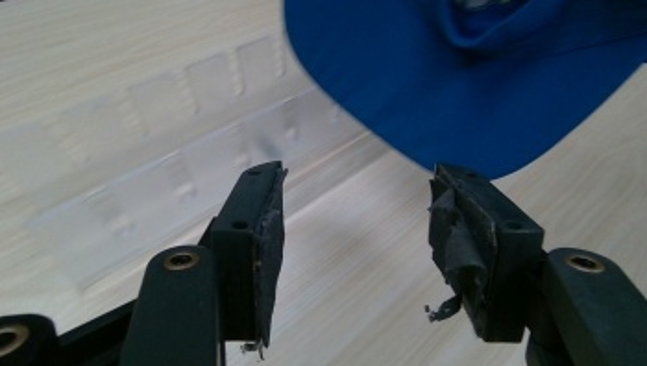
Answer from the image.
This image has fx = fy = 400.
The camera sees the spot at (50, 132) at a depth of 22.4cm.
Between the spot at (163, 80) and the spot at (267, 2), the one lying at greater depth is the spot at (267, 2).
With the spot at (63, 183) set to zero depth, the spot at (111, 69) sits at 11.0cm.
The distance of the spot at (204, 170) from the spot at (63, 183) is about 9.5cm.
